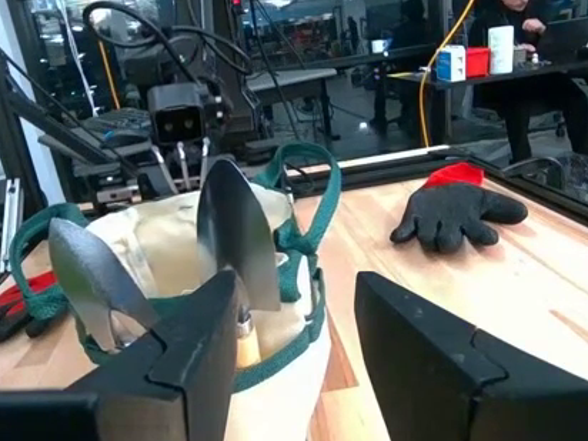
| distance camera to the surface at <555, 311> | 417 millimeters. |
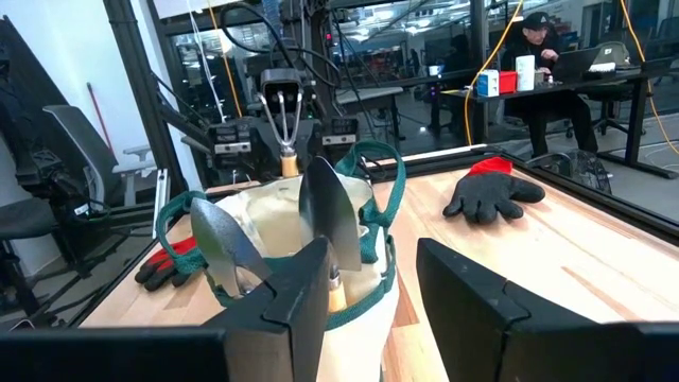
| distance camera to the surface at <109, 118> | 3482 millimeters. |
